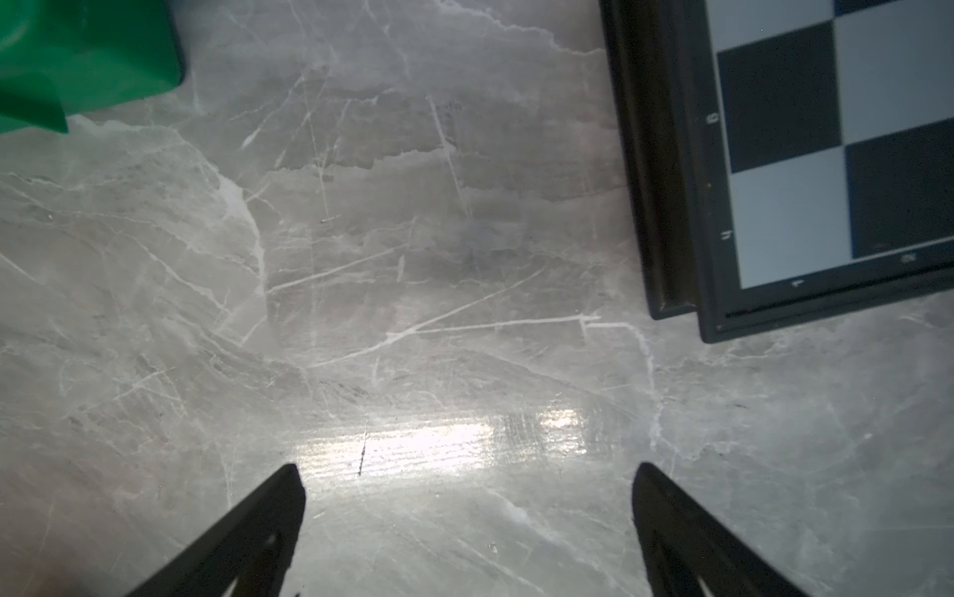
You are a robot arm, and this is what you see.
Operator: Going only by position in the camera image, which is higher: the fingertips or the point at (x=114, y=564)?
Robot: the fingertips
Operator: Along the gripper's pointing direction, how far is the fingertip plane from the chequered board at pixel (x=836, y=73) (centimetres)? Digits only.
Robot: 6.0
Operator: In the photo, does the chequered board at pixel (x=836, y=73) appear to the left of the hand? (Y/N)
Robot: N
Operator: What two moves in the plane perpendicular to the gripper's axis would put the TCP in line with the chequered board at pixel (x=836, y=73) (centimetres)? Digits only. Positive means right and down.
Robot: [11.4, -9.8]
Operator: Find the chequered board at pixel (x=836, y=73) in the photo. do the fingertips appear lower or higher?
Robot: lower
